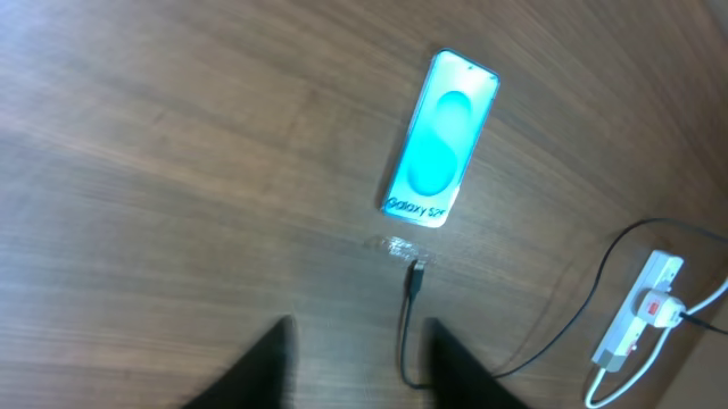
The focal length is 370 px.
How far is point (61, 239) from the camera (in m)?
0.235
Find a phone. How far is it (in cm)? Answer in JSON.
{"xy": [461, 83], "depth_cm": 31.0}
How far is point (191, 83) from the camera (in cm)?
23.7
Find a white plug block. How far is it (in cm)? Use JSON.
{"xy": [618, 344], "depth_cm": 56.7}
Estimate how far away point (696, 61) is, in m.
0.450
